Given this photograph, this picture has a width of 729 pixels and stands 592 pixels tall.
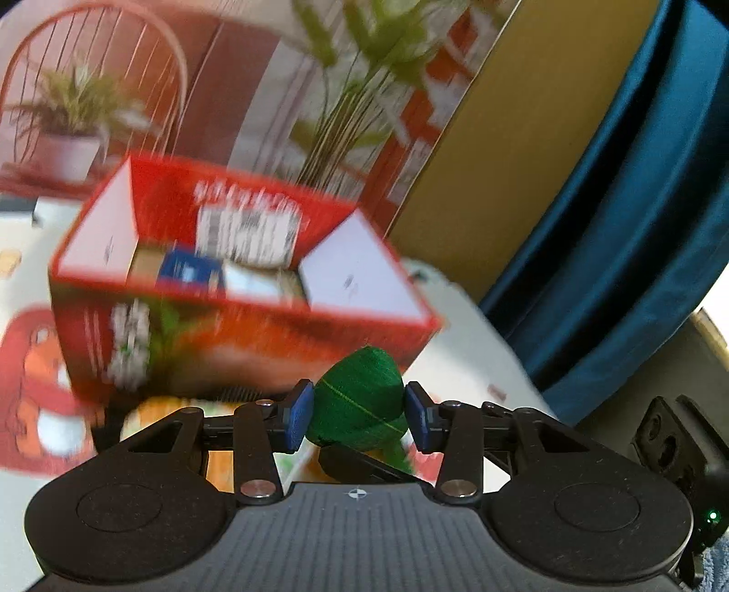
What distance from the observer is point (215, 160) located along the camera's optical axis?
1.825 feet

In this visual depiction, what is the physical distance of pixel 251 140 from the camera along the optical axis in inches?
21.84

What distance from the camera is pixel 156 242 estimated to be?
1.215ft

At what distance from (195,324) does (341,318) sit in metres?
0.101

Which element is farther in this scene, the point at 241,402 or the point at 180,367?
the point at 241,402

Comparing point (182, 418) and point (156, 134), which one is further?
point (156, 134)

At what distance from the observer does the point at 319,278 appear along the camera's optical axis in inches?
16.94

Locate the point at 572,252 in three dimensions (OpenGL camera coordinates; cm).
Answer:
(41.3, 10.7, -55.9)

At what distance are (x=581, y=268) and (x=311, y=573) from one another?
652 mm

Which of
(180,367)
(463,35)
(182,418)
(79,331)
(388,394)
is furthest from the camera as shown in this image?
(463,35)

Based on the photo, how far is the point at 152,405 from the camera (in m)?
0.176

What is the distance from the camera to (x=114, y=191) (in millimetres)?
252

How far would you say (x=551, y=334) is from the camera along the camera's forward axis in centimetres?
56.9

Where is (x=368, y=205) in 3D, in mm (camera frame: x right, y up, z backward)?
(22, 230, -737)

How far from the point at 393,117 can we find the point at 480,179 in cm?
24.6

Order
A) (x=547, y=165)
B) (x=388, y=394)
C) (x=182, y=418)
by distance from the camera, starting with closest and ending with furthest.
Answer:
(x=182, y=418) < (x=388, y=394) < (x=547, y=165)

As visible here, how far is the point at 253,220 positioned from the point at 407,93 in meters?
0.432

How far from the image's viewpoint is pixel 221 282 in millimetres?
339

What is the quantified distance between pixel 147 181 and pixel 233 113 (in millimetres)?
276

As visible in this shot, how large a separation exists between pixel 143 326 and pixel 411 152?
2.147ft

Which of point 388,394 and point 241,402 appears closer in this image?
point 388,394

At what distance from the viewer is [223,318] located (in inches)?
8.14

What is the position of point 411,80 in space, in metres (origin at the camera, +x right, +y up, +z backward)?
(0.105, 0.453, -0.563)
